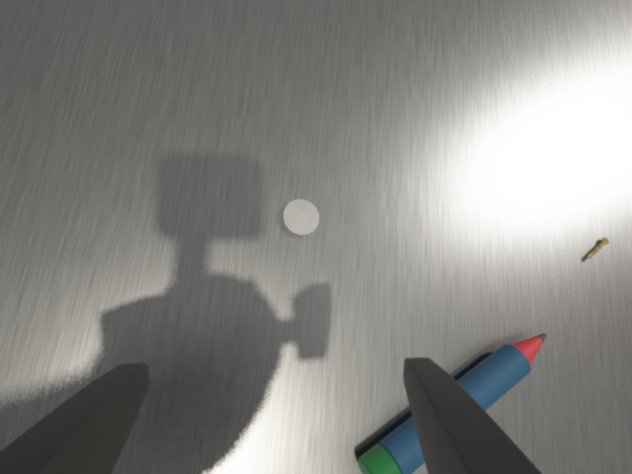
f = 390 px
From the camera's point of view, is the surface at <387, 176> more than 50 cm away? no
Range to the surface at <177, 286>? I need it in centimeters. Its depth is about 18.4 cm.
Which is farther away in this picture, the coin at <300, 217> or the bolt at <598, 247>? The bolt is the farther one.
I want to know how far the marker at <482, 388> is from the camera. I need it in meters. Roughly 0.196 m from the viewpoint.
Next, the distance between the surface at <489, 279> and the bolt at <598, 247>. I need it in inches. roughly 3.6 in
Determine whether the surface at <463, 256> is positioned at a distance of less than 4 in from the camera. no
